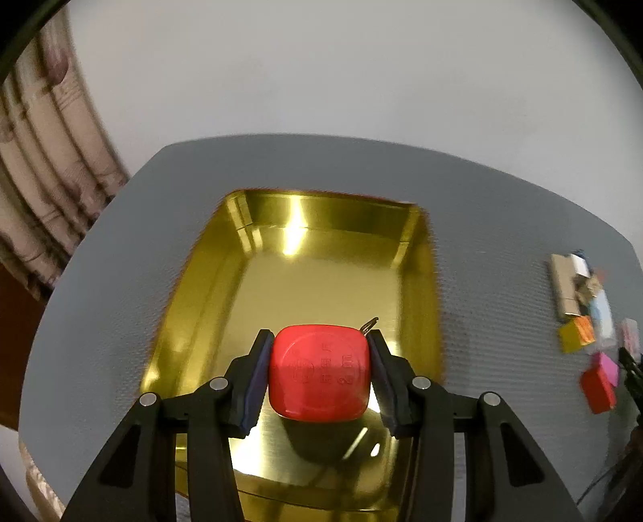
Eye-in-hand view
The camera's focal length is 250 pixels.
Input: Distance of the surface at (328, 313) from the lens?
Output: About 21 cm.
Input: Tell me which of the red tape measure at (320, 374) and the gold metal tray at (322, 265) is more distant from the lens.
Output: The gold metal tray.
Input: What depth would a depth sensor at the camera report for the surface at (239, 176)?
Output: About 32 cm.
